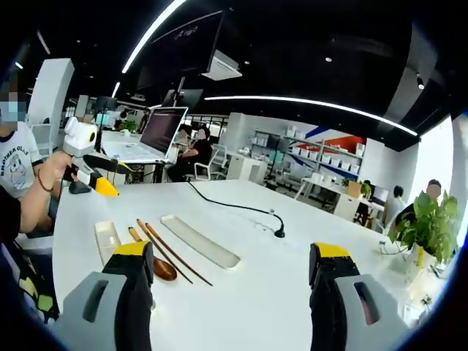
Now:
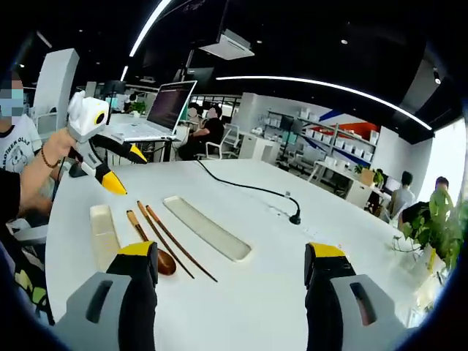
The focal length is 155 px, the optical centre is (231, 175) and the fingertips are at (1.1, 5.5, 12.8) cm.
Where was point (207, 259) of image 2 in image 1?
[202, 267]
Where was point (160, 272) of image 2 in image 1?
[160, 276]
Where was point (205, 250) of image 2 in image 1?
[200, 260]
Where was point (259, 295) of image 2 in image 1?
[249, 297]
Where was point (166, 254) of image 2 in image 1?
[167, 263]
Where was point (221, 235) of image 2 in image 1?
[214, 248]
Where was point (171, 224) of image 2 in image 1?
[169, 239]
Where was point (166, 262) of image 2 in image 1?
[168, 270]
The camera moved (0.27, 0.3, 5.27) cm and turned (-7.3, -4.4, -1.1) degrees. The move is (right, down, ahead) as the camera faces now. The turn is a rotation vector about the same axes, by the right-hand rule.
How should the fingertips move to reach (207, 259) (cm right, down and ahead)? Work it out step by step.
In image 1: (202, 267)
Lens distortion: too large to triangulate
Depth ≈ 24.1 cm
Right of the camera ≈ -4.2 cm
Down from the camera ≈ 14.6 cm
From the fingertips = (right, down, depth) - fingertips = (-4.2, 14.6, 24.1) - (1.1, 5.5, 12.8) = (-5.3, 9.1, 11.3) cm
If I closed now, would that point be between the fingertips? no
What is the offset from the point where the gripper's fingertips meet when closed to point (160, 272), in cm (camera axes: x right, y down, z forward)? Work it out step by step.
In image 1: (160, 276)
Lens distortion: too large to triangulate
Depth ≈ 17.6 cm
Right of the camera ≈ -10.4 cm
Down from the camera ≈ 14.1 cm
From the fingertips = (right, down, depth) - fingertips = (-10.4, 14.1, 17.6) - (1.1, 5.5, 12.8) = (-11.5, 8.6, 4.8) cm
If I closed now, would that point be between the fingertips? no
